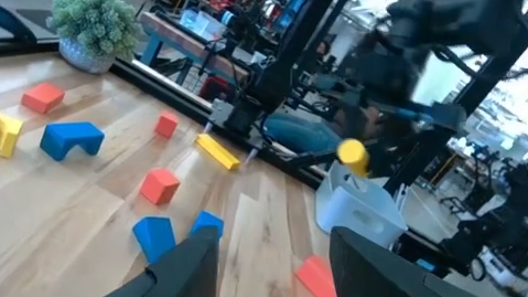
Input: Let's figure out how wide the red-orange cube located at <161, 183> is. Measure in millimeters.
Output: Something like 38 mm.
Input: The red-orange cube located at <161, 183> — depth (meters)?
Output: Maybe 0.416 m.
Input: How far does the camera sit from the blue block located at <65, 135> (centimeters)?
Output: 38.5 cm from the camera.
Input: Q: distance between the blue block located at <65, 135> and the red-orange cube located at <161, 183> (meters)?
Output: Best guess: 0.115 m.
